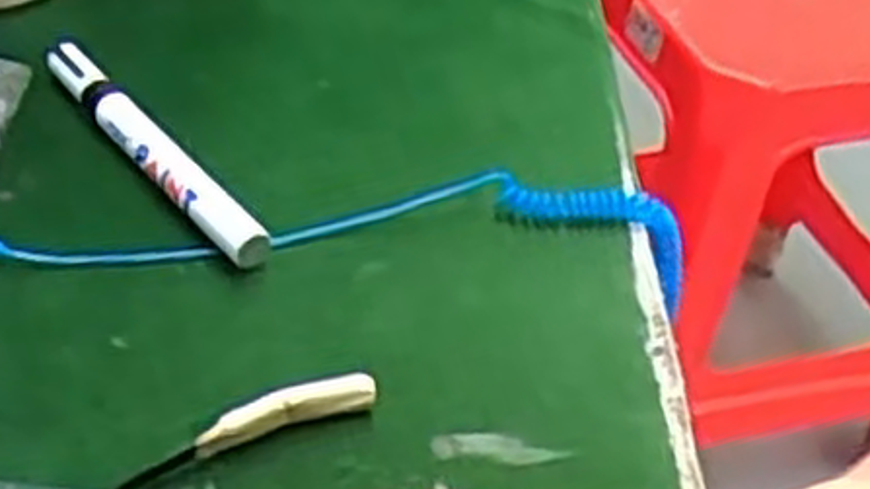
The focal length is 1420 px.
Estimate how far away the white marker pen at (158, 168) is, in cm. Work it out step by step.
Edges: (50, 47), (263, 261)
Actual size parallel to the image plane ≈ 11.3 cm
Size in the image = √((263 - 50)² + (261 - 47)²) = 302 px
Distance = focal length × actual size / size in the image = 1420 × 11.3 / 302 = 53.1 cm
